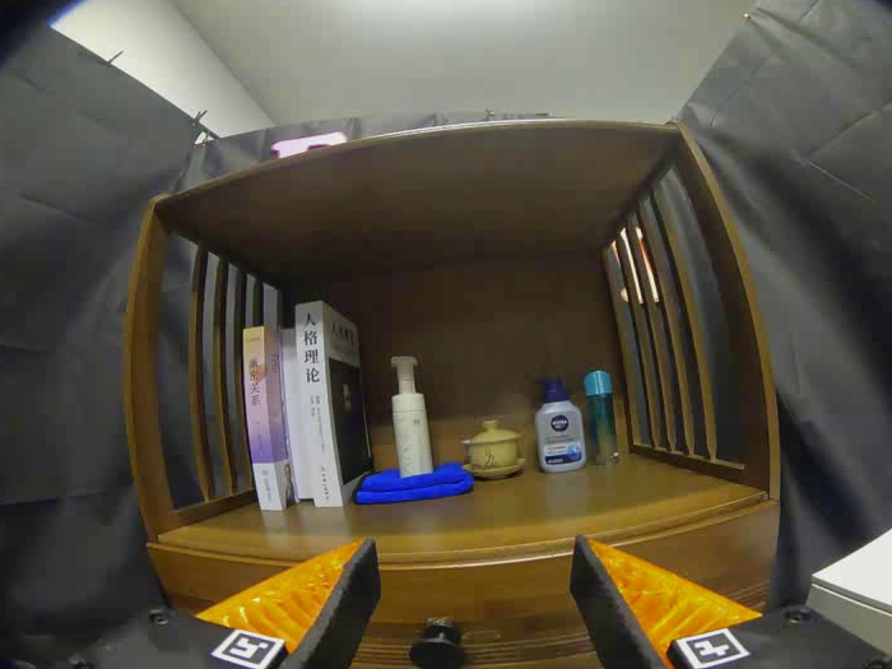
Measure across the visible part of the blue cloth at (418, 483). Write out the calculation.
Physical span: about 12.7 cm
Endpoints: (358, 490), (470, 477)
Span in the image = sqrt((470 - 358)^2 + (490 - 477)^2) = 113 px
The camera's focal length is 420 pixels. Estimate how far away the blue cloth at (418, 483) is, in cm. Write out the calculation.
Distance = focal length * physical span / span in the image = 420 * 12.7 / 113 = 47.2 cm
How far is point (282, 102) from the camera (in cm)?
162.7
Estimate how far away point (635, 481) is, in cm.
41.7
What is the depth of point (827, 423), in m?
0.73
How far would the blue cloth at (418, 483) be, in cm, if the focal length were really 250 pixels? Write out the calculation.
Distance = focal length * physical span / span in the image = 250 * 12.7 / 113 = 28.1 cm
